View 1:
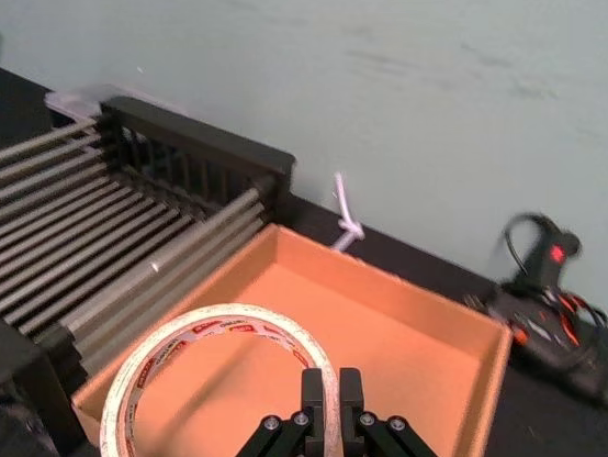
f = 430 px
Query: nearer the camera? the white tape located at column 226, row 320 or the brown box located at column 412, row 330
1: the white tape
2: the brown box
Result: 1
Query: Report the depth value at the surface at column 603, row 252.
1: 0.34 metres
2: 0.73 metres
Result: 1
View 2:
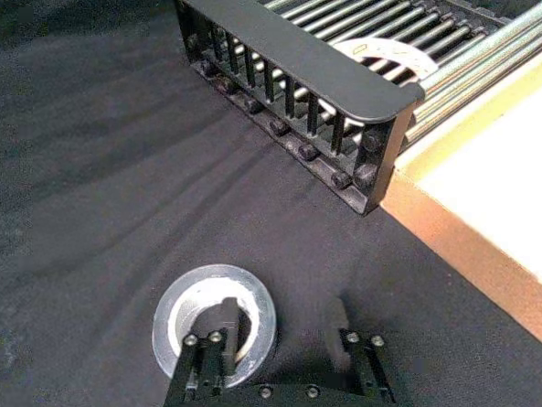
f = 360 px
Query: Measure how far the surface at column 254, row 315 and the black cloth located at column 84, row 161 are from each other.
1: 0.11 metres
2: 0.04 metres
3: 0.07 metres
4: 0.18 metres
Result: 4
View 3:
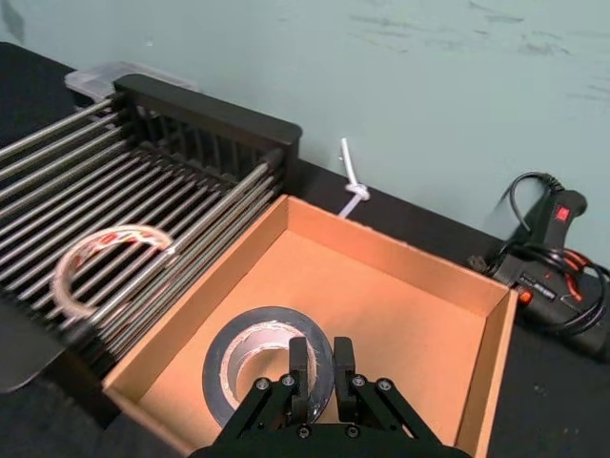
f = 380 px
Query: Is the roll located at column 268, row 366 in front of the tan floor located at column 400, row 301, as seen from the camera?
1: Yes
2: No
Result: 1
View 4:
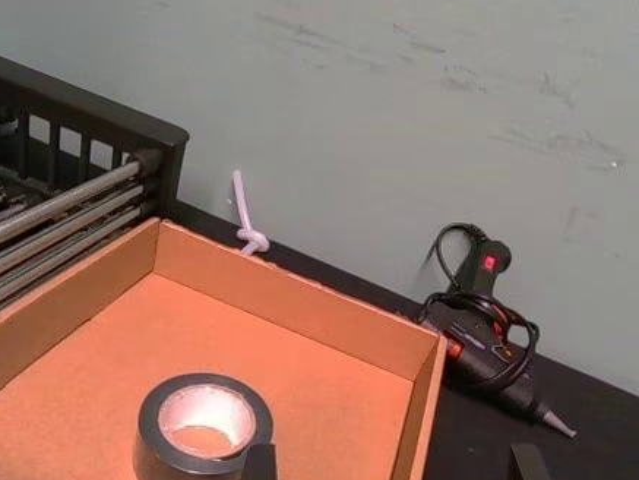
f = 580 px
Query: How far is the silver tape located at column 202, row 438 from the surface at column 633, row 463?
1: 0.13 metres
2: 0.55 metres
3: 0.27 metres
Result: 3
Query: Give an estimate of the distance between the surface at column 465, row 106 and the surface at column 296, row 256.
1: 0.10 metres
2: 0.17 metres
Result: 2
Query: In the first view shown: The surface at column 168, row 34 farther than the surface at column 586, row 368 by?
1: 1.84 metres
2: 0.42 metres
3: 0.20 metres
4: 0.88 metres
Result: 3
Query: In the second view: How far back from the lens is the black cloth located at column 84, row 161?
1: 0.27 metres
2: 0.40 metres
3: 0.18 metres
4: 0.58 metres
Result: 1
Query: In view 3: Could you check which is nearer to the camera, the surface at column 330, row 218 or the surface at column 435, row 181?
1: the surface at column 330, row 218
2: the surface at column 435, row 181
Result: 1
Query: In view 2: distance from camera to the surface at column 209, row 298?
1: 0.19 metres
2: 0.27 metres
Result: 1
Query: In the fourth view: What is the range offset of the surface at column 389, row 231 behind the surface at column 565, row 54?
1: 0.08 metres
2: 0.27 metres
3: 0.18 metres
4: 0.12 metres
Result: 1
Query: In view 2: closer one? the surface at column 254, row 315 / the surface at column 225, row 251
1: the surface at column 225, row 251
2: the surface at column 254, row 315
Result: 2
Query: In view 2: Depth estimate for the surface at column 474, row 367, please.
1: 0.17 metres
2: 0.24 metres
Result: 1
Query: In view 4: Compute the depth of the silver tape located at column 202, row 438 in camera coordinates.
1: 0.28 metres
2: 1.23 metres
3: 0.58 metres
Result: 1
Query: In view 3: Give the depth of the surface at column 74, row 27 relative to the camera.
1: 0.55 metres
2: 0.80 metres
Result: 1
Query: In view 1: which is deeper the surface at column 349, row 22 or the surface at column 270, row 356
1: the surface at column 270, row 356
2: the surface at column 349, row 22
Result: 2
